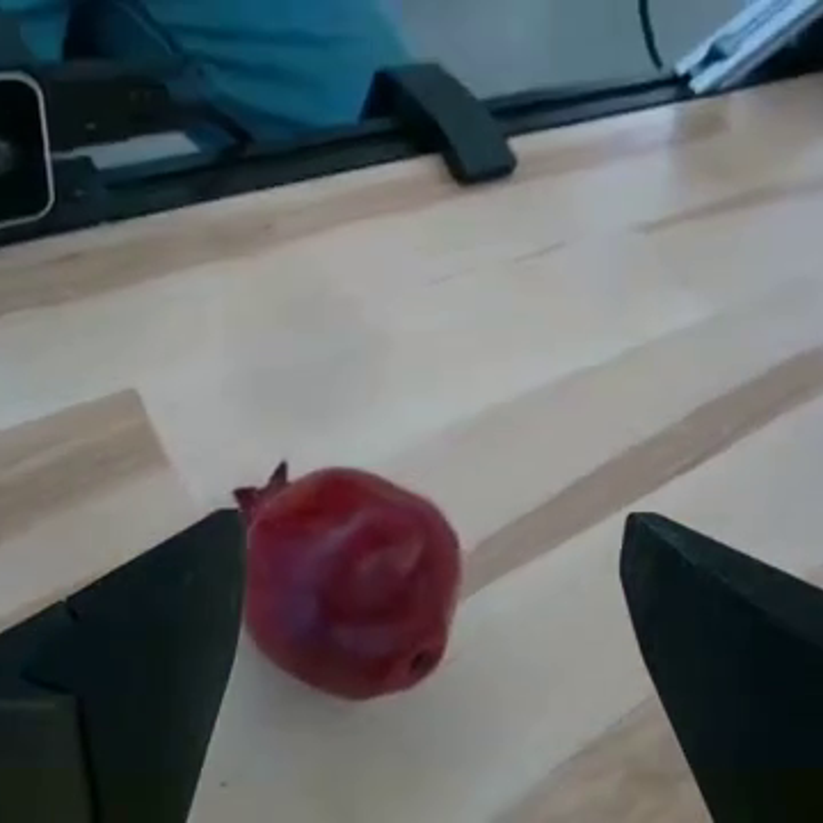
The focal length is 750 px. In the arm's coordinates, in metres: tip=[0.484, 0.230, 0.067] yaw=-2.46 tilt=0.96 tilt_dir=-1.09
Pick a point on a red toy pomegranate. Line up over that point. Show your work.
Red toy pomegranate: at (348, 579)
Where the gripper would land: (370, 611)
Error right in the picture ≈ -0.005 m
Error up in the picture ≈ 0.005 m
Picture right, in the arm's axes = (cos(yaw), sin(yaw)) = (cos(-2.46), sin(-2.46)) = (-0.777, -0.630)
Picture up, in the arm's axes = (-sin(yaw), cos(yaw)) = (0.630, -0.777)
Move = error right * picture right + error up * picture up = -0.005 * (-0.777, -0.630) + 0.005 * (0.630, -0.777) = (0.007, -0.001) m
Goal = tip + move = (0.484, 0.230) + (0.007, -0.001) = (0.491, 0.229) m
Length of the move = sqrt(0.007^2 + (-0.001)^2) = 0.007 m
Lined up to begin with (within 0.02 m)? 0.007 < 0.02, so yes
